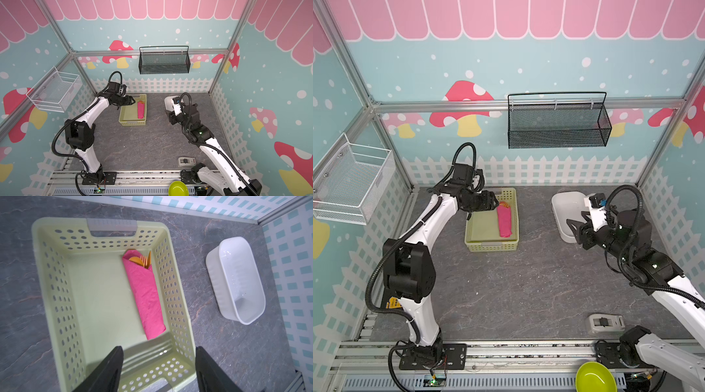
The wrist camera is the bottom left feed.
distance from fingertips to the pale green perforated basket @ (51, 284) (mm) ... 166
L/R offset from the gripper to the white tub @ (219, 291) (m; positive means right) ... 0.194
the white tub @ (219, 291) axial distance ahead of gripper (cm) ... 23.9
